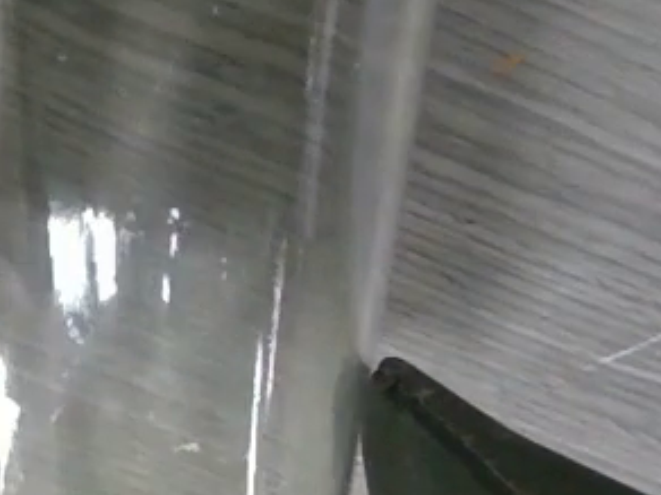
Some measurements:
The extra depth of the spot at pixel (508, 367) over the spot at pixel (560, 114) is 1 in.
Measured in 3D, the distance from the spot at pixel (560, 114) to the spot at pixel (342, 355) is 2 in.
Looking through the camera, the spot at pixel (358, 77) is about 5 in away.
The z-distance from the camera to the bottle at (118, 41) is 5 in.
